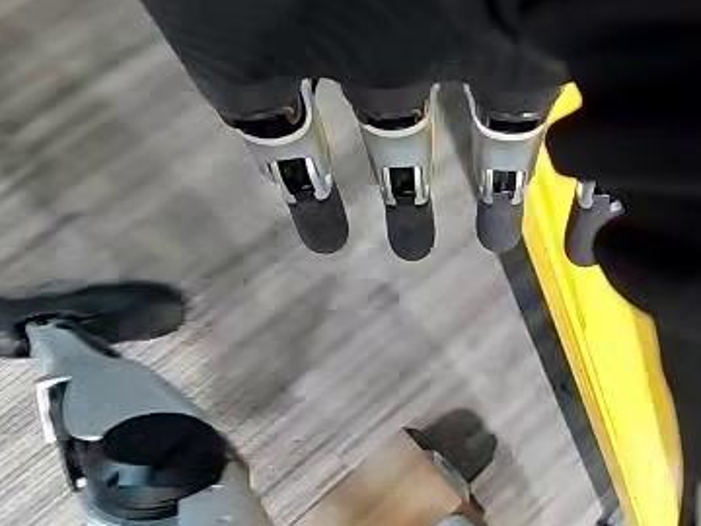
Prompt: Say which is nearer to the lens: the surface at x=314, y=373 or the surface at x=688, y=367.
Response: The surface at x=688, y=367.

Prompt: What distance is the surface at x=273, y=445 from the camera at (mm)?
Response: 749mm.

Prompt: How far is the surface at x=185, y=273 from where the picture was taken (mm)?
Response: 672mm.

